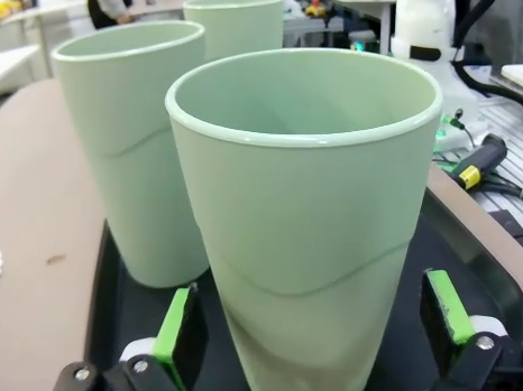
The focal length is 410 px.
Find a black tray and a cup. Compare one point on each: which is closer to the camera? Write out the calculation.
Black tray: at (128, 310), depth ≈ 23.6 cm
Cup: at (305, 143), depth ≈ 9.1 cm
Comparison: 9.1 < 23.6
Closer: cup
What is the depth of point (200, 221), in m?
0.123
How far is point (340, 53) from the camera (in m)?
0.157
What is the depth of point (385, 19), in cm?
214.0
